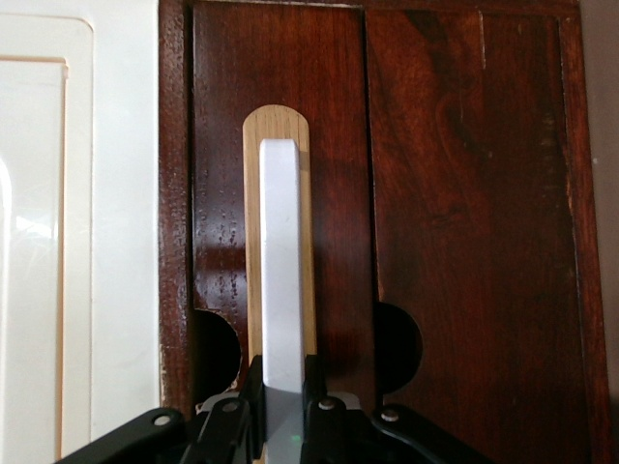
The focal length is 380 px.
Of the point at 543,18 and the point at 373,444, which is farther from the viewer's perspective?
the point at 543,18

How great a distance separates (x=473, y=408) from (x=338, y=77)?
16.2cm

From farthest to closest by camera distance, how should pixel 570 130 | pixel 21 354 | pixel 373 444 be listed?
pixel 570 130 > pixel 21 354 > pixel 373 444

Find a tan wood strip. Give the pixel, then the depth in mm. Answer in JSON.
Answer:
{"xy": [251, 242], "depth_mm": 159}

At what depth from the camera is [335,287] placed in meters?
0.166

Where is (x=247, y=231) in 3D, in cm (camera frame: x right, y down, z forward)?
(-2.8, -0.2, 16.1)

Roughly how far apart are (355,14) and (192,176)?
105 mm

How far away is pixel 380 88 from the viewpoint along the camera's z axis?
171 mm

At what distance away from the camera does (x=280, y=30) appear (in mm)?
168

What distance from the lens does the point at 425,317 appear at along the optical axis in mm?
168

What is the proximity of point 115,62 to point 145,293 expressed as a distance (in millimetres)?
102

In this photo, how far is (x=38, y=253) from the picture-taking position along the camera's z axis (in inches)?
6.25

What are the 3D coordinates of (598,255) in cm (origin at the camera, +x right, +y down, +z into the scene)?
(13.5, 0.9, 17.5)

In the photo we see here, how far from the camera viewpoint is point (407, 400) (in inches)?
6.55

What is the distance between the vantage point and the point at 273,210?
0.452ft

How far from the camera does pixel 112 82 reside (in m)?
0.163

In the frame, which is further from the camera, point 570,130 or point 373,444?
point 570,130

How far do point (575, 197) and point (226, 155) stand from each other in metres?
0.163
